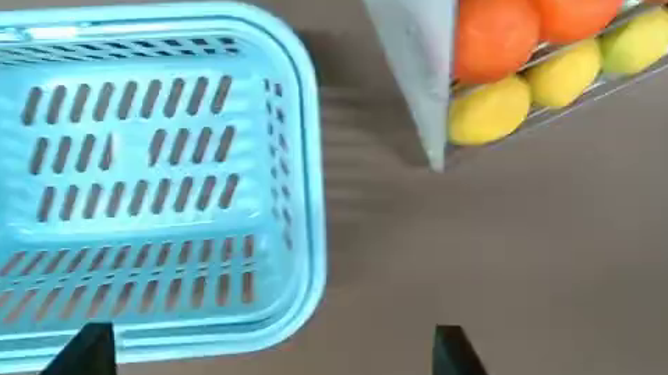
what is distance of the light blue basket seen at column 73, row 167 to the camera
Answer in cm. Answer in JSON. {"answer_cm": 51.4}
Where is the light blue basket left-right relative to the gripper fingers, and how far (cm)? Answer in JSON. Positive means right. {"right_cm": -22.0}
